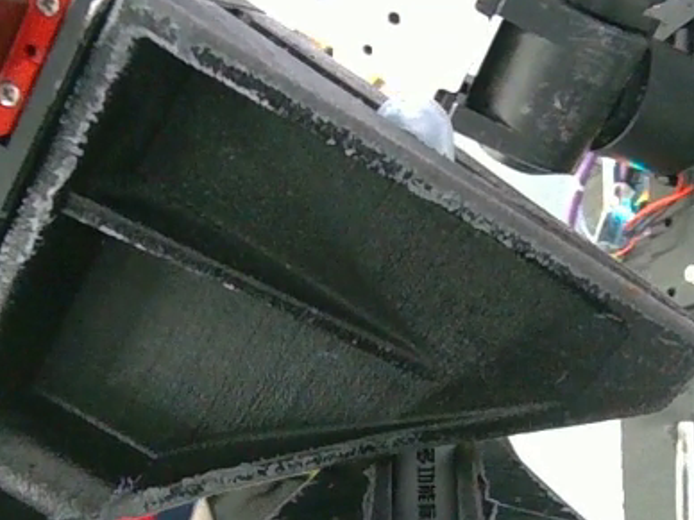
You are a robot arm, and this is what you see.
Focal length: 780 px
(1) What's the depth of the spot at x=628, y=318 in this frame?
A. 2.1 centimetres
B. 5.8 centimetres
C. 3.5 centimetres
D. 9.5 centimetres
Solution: D. 9.5 centimetres
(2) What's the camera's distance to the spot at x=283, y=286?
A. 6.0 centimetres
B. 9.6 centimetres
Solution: B. 9.6 centimetres
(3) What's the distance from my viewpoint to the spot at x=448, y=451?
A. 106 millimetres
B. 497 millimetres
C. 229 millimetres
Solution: A. 106 millimetres
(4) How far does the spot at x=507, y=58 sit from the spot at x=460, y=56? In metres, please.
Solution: 0.021 metres
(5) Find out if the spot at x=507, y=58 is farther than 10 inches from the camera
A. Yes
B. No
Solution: A. Yes
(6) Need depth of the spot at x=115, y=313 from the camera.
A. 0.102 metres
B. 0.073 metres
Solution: A. 0.102 metres
